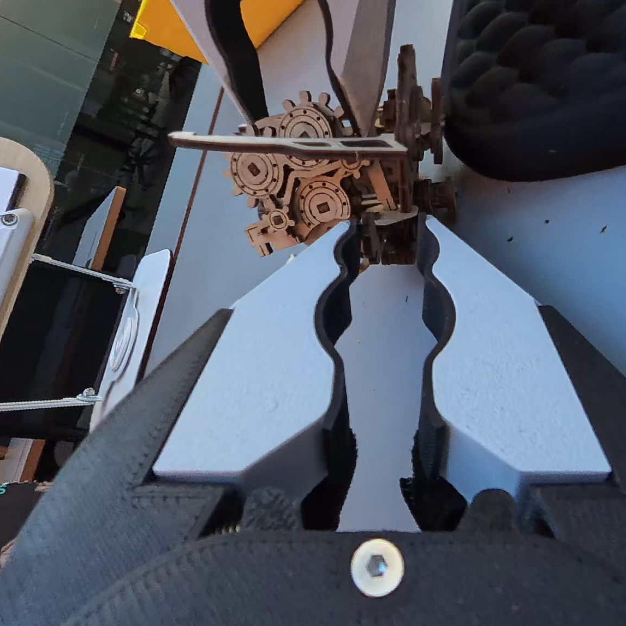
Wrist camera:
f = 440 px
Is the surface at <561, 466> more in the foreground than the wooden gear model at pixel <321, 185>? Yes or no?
Yes
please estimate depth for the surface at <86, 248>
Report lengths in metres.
Roughly 1.930 m
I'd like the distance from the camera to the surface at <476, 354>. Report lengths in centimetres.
Roughly 8.0 cm
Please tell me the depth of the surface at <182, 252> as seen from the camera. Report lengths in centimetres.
Roughly 49.0 cm
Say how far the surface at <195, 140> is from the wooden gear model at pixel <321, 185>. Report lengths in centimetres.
Roughly 4.0 cm
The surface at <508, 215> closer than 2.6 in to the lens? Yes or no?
No
